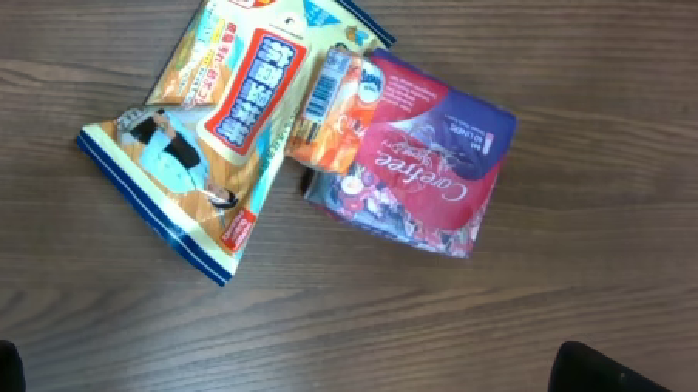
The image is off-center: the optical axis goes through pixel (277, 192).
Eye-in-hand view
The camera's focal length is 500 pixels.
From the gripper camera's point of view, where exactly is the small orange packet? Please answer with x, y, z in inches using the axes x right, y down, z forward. (1.6, -2.1, 12.2)
